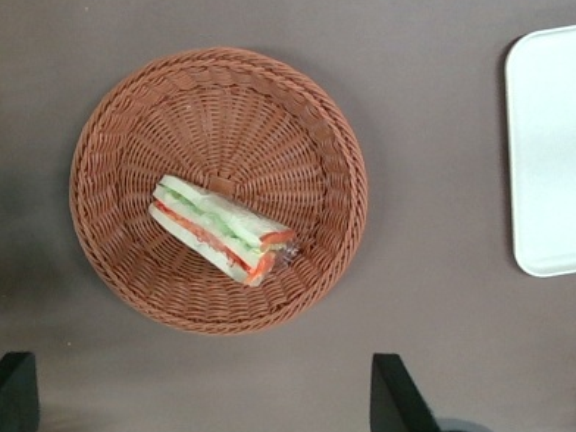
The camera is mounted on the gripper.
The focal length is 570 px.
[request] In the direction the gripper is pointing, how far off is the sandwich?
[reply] 35.7 centimetres
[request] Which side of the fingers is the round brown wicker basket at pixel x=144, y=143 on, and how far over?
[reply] Left by 9.4 centimetres
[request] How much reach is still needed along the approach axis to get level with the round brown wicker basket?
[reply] 43.3 centimetres
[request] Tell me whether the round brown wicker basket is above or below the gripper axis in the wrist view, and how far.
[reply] Up by 1.9 centimetres
